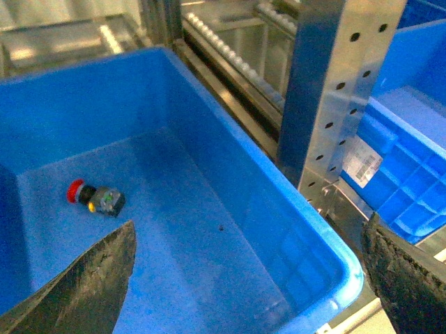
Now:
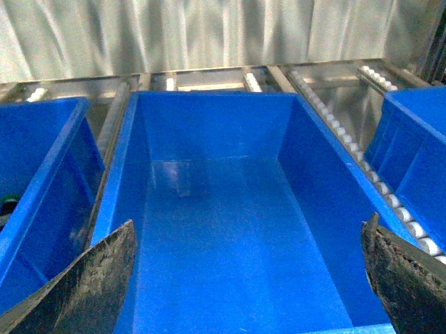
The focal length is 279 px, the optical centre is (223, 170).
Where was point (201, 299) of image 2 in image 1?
hidden
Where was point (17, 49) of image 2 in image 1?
out of view
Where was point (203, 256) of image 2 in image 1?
hidden
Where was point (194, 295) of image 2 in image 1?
hidden
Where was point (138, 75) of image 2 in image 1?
out of view
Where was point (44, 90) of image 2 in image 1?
out of view
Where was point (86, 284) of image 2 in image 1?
on the gripper
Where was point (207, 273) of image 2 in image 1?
hidden
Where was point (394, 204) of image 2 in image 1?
hidden
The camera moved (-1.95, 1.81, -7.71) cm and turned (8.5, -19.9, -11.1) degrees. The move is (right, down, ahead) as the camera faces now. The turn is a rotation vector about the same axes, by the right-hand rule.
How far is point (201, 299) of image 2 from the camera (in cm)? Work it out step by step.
Same point in image 1: hidden, so can't triangulate
Estimated depth ~ 41.6 cm
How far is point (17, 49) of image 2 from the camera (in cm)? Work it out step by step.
Same point in image 1: out of view, so can't triangulate
Estimated depth ~ 91.0 cm
